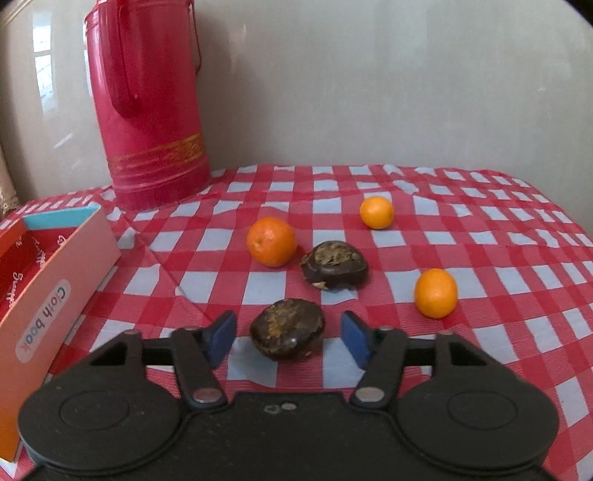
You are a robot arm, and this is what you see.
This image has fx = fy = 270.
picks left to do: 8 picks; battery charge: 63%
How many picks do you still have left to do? 8 picks
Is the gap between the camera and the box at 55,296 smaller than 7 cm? No
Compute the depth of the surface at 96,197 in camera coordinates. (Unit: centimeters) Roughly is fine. 36 cm
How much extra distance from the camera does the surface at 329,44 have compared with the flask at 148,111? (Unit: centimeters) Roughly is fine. 6 cm
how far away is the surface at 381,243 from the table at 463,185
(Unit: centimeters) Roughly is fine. 23 cm
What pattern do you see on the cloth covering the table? The cloth has a red and white checked pattern.
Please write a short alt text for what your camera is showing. A black gripper faces a table with a checked cloth, small orange fruits, two dark brown round items, a tall red jug-like container and an open box.
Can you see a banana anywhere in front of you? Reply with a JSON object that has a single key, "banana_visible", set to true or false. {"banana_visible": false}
